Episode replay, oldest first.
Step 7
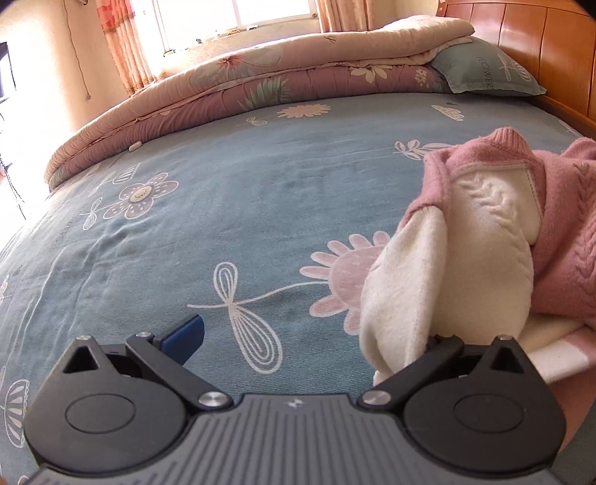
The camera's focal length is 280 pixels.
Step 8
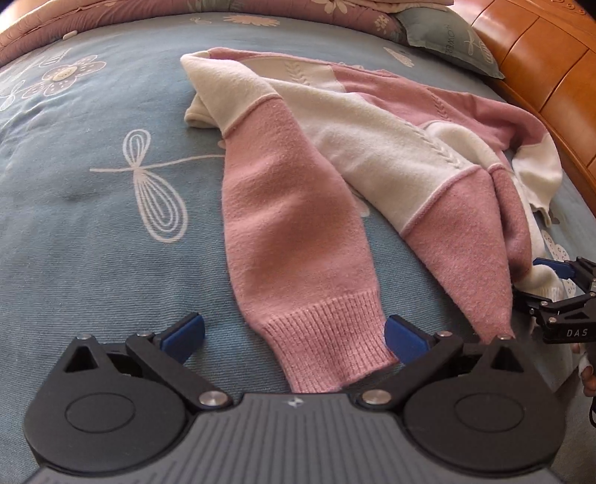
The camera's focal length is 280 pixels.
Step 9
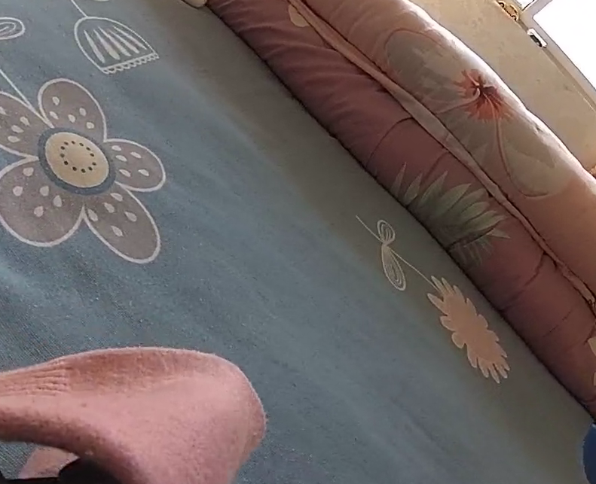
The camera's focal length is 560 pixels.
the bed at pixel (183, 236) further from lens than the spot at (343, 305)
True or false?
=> false
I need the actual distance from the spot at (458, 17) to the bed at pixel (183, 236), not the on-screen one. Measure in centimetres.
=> roughly 207.8cm
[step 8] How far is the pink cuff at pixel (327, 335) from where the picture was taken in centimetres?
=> roughly 15.2cm
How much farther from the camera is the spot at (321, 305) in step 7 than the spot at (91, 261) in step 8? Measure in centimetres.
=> 9.3cm
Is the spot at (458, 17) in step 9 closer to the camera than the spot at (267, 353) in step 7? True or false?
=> false
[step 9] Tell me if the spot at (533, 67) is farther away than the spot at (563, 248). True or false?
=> true
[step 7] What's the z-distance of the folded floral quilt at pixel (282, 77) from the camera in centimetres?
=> roughly 76.5cm
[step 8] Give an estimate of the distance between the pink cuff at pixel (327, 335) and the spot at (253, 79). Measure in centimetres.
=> roughly 21.0cm
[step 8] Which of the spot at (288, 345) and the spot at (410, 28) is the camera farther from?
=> the spot at (410, 28)
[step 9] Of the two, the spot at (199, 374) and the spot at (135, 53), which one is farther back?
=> the spot at (135, 53)
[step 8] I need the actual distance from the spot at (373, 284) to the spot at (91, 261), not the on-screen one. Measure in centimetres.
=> roughly 19.1cm
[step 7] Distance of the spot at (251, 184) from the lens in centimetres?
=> roughly 42.5cm
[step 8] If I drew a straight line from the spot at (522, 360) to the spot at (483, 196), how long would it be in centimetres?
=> roughly 17.2cm
